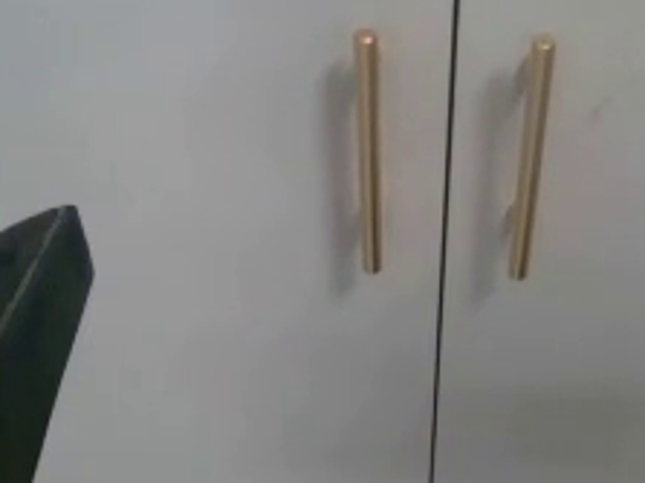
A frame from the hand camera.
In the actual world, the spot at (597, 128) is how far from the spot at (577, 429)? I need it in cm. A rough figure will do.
26 cm.

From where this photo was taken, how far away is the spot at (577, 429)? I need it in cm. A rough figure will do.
65 cm.

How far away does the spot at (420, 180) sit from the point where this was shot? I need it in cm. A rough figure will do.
51 cm.

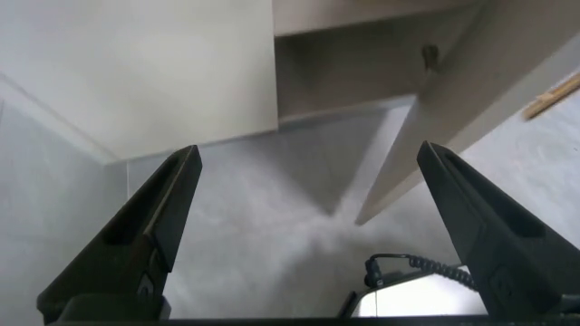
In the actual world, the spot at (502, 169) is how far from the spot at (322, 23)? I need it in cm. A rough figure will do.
77 cm.

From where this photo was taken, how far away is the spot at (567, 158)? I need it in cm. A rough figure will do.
92 cm.

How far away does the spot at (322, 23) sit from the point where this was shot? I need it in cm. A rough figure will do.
48 cm.

